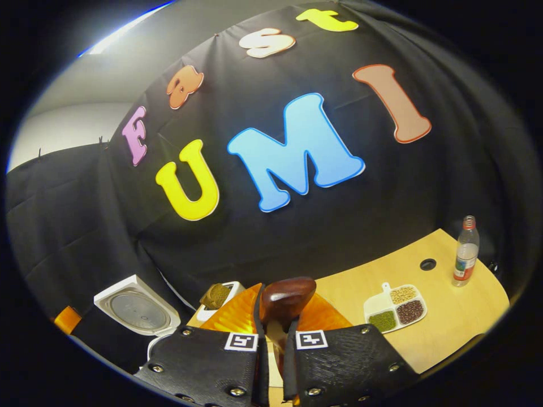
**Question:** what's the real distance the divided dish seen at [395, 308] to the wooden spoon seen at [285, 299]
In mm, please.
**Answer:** They're about 424 mm apart.

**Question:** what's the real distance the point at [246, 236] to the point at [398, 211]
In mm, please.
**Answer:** They're about 486 mm apart.

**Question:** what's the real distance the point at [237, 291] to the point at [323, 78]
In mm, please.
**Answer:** They're about 752 mm apart.

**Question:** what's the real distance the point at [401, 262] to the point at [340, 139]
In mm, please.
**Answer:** They're about 445 mm apart.

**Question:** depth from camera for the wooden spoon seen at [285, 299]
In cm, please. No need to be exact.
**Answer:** Looks like 8 cm.

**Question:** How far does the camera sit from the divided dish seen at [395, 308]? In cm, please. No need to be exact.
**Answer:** Around 29 cm.

